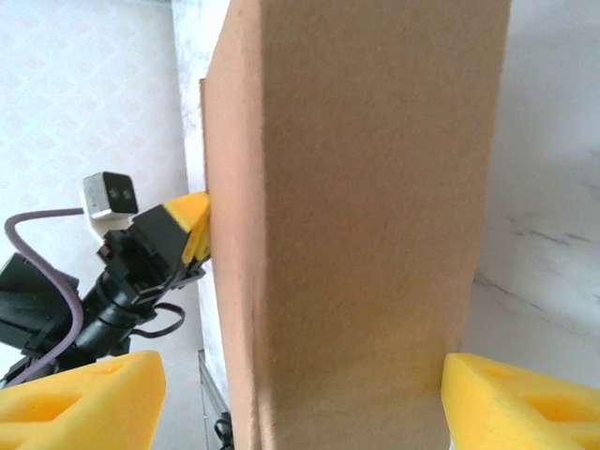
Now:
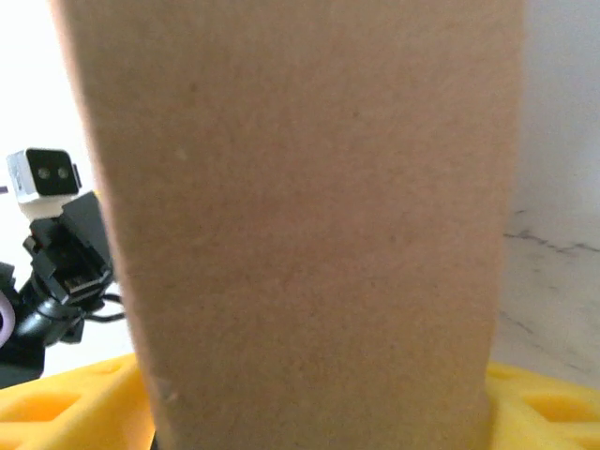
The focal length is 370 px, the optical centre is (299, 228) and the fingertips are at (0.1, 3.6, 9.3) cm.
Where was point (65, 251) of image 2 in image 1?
[133, 259]
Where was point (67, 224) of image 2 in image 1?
[136, 235]
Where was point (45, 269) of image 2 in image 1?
[119, 272]
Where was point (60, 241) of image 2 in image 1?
[130, 249]
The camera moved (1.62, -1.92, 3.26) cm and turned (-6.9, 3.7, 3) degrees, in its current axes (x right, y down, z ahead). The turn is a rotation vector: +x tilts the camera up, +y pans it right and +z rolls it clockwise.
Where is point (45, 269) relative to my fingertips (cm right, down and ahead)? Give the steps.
Same point in image 1: (119, 272)
Lens distortion: small
Corrected for the turn = (119, 272) rotated by (6.9, -3.7, -3) degrees = (92, 238)
Shift in x = 92 − 45 = 47 px
Pixels from centre = 92 − 299 = -207 px
Depth = (focal length × move right − pixels from centre × move ahead) / shift = (370 × 1.62 − (-207) × 3.26) / 47 = (599.4 − (-674.82)) / 47 = 1274.22 / 47 = 27.1 cm
Right of the camera ≈ -18.9 cm
Down from the camera ≈ 3.1 cm
From the fingertips = (right, down, depth) − fingertips = (-18.9, 3.1, 27.1) − (0.1, 3.6, 9.3) = (-19.0, -0.5, 17.8) cm
Between the fingers? no
